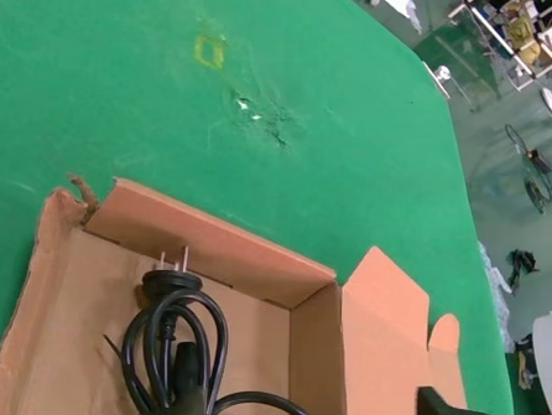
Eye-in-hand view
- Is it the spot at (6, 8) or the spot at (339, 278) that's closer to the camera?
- The spot at (6, 8).
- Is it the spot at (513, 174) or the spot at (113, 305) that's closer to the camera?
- The spot at (113, 305).
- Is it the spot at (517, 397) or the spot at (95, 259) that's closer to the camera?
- The spot at (95, 259).
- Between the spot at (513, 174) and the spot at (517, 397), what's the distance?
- Approximately 169.4cm.
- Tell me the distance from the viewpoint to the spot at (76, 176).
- Approximately 27.2cm.
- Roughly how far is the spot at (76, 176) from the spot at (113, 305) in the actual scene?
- Approximately 8.1cm.
